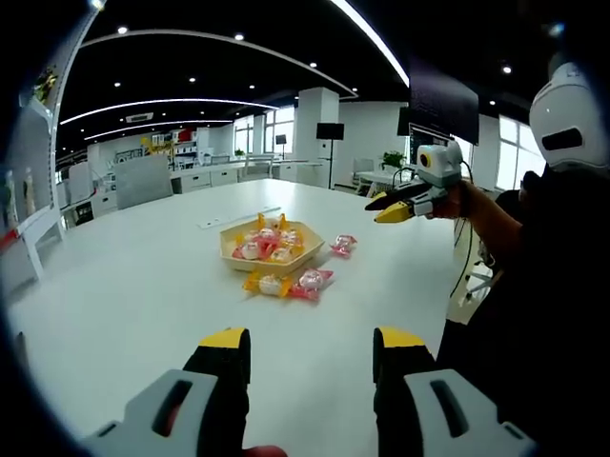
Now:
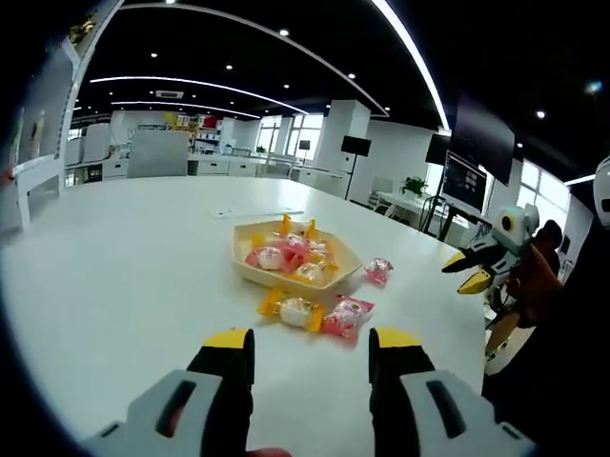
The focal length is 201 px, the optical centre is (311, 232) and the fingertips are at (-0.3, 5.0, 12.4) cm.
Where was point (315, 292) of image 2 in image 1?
[285, 269]
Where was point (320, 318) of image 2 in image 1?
[288, 287]
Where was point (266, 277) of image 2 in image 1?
[248, 264]
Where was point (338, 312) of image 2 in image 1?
[303, 281]
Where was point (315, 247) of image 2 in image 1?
[287, 235]
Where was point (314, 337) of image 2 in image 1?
[287, 301]
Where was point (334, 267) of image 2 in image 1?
[300, 247]
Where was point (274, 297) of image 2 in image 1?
[253, 277]
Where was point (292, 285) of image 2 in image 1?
[266, 266]
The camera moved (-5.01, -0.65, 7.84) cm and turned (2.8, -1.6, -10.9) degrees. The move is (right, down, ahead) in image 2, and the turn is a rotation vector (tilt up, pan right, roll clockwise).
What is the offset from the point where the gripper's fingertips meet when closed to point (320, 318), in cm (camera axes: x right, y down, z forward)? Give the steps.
Match in image 1: (288, 287)
Lens distortion: small
Corrected for the turn = (288, 287) rotated by (-2.8, 1.6, 10.9) degrees = (282, 293)
Disparity in x = 282 - 320 = -38 px
Pixels from centre = 282 - 311 = -29 px
Depth = (focal length * move right - pixels from centre * move ahead) / disparity = (201 * (-5.01) - (-29) * 7.84) / (-38) = (-1007.01 - (-227.36)) / (-38) = -779.65 / (-38) = 20.5 cm
Right of the camera ~ 1.1 cm
Down from the camera ~ 9.4 cm
From the fingertips = (right, down, depth) - fingertips = (1.1, 9.4, 20.5) - (-0.3, 5.0, 12.4) = (1.4, 4.4, 8.1) cm
If I closed now, would that point be between the fingertips? no
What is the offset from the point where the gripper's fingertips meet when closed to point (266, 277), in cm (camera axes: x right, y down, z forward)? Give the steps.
Match in image 1: (248, 264)
Lens distortion: too large to triangulate
Estimated depth ~ 23.1 cm
Right of the camera ~ -5.3 cm
Down from the camera ~ 5.4 cm
From the fingertips = (right, down, depth) - fingertips = (-5.3, 5.4, 23.1) - (-0.3, 5.0, 12.4) = (-5.0, 0.4, 10.7) cm
If I closed now, would that point be between the fingertips? no
